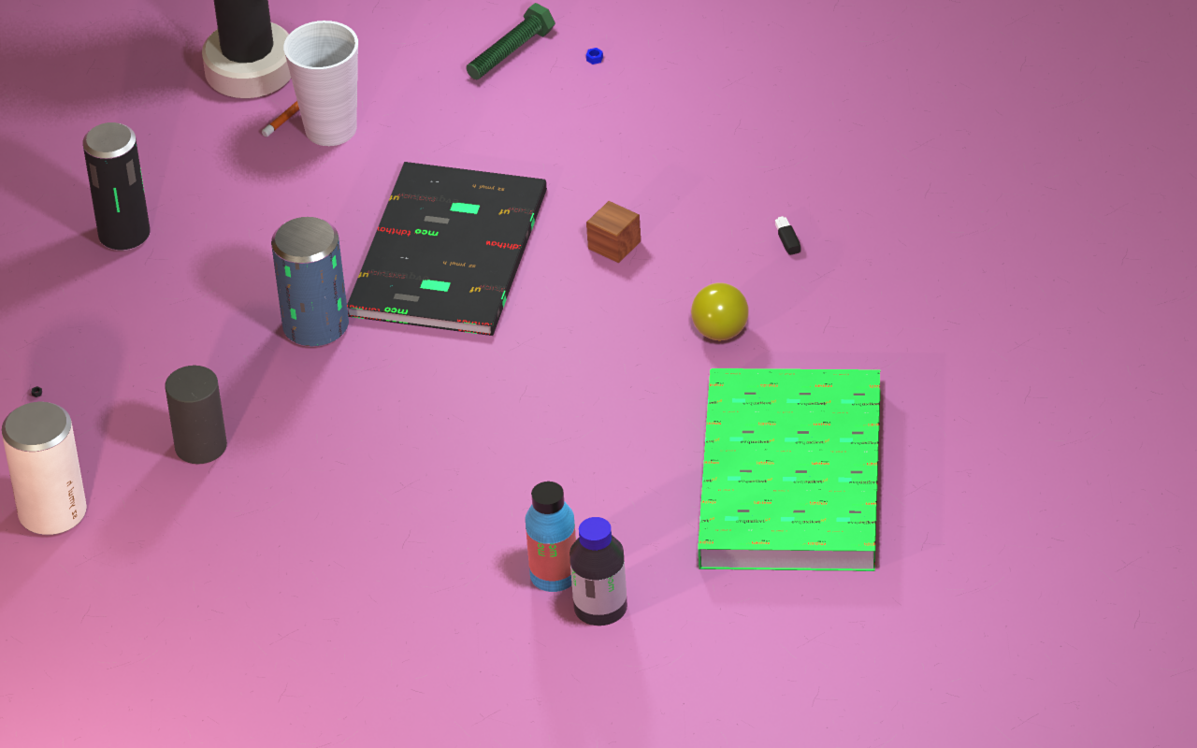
The actual distance between the book at (790, 470) and the nut at (594, 55) is close to 0.68 metres.
In the real scene, the cube at (613, 231) and the cup at (324, 79) are separated by 0.35 metres, point to point.
From where the picture was taken, the spot at (605, 223) is about 4.81 metres away.
The range from the camera to the cup at (324, 79) is 4.90 metres.
From where the picture was taken, the nut at (594, 55) is about 5.05 metres away.
The spot at (605, 223) and the spot at (13, 18) sit about 0.75 metres from each other.
From the lens, the spot at (71, 712) is about 4.43 metres away.
